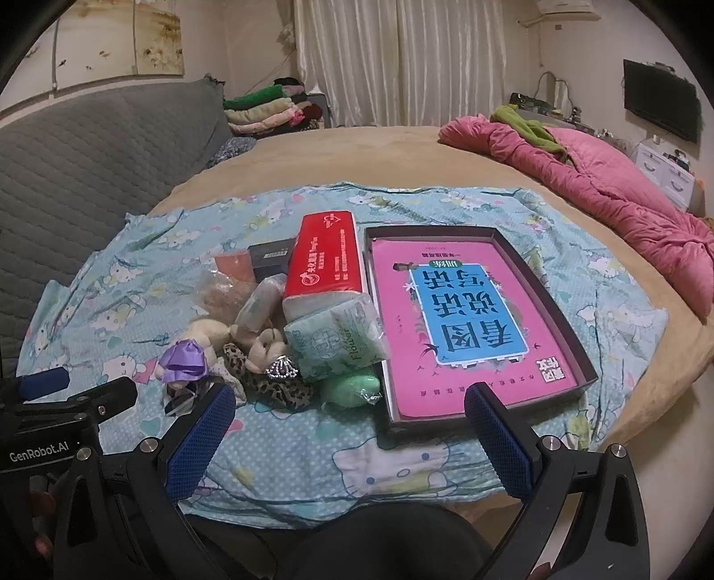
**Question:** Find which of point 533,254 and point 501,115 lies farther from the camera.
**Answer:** point 501,115

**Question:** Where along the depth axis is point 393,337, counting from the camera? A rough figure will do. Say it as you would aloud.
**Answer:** thirty centimetres

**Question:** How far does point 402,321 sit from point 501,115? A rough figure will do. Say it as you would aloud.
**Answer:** one hundred eleven centimetres

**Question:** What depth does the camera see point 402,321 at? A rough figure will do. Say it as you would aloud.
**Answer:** thirty-one centimetres

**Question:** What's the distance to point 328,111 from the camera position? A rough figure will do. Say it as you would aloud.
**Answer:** two hundred twenty-five centimetres

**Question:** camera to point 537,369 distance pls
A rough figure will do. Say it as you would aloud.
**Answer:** twenty-five centimetres

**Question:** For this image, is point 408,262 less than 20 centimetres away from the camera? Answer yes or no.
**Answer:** no

